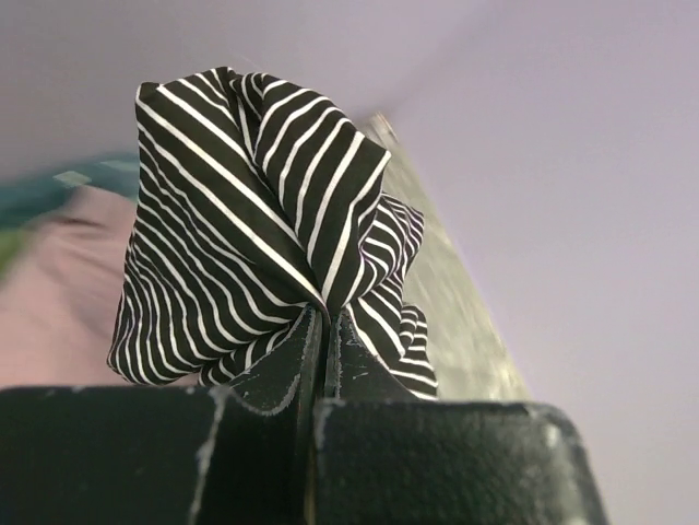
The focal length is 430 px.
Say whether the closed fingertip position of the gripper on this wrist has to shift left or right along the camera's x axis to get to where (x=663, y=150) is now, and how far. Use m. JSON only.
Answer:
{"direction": "right", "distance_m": 0.345}

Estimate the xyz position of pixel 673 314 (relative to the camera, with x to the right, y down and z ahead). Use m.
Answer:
(0.393, 0.059, 0.511)

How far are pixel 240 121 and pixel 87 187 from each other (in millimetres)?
318

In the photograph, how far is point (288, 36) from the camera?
36.0cm

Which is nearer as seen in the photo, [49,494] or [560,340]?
[49,494]

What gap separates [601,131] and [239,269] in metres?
0.501

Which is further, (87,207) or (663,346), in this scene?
(663,346)

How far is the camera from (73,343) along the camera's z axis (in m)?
0.354

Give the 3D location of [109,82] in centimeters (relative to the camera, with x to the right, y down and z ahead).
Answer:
(-17.0, -13.0, 30.1)

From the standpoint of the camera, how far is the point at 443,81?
618 millimetres

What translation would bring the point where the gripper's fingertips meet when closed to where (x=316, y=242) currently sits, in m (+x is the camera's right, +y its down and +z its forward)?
(-0.005, -0.025, -0.008)

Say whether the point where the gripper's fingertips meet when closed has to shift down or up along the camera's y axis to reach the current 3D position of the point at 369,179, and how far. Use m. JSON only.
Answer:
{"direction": "up", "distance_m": 0.047}

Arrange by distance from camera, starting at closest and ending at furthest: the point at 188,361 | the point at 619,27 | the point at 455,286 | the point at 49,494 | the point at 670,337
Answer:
the point at 49,494
the point at 188,361
the point at 619,27
the point at 670,337
the point at 455,286

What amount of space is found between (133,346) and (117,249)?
0.254m

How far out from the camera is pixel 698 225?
1.503 feet

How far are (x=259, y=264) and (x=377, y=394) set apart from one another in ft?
0.256

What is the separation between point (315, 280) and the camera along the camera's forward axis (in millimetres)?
143

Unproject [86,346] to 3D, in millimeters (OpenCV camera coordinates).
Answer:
(-220, 68, 358)

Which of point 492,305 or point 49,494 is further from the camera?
point 492,305

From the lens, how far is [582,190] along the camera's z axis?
0.533 m

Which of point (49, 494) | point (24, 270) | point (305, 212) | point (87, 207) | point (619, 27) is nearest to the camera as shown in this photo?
point (49, 494)

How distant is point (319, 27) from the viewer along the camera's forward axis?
14.59 inches

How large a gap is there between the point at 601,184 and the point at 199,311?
51.9cm

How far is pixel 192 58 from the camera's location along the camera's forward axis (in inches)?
12.71

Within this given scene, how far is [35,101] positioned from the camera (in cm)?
28.3

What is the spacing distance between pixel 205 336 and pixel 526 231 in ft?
1.818

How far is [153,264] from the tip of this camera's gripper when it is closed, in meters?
0.079
